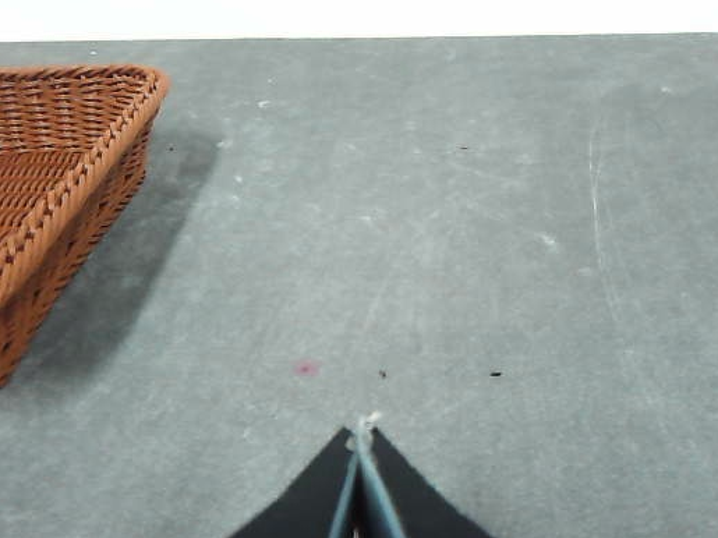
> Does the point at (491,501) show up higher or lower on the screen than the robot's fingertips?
Lower
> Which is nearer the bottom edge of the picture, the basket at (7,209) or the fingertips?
The fingertips
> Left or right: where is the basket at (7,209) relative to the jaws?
left
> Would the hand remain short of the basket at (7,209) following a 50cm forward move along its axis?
No
